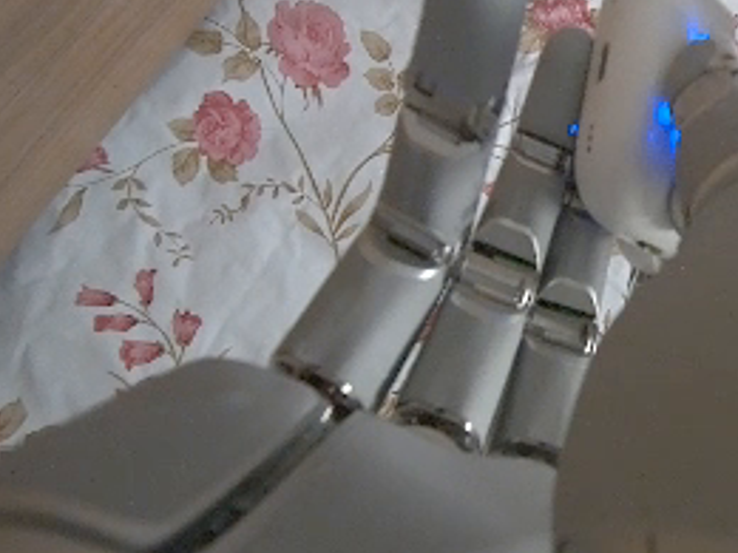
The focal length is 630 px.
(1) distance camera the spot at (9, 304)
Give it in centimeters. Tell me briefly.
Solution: The range from the camera to the spot at (9, 304) is 53.6 cm.
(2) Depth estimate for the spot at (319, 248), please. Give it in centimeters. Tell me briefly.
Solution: Measured from the camera, the spot at (319, 248) is 54.2 cm away.
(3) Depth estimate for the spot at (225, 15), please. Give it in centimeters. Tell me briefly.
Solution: The spot at (225, 15) lies at roughly 54.3 cm from the camera.
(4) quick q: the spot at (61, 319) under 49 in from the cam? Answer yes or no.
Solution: yes
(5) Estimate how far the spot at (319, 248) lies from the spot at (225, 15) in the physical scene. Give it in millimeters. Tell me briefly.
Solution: Measured in 3D, the distance from the spot at (225, 15) to the spot at (319, 248) is 170 mm.
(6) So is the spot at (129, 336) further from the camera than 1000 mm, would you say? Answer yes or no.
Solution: no
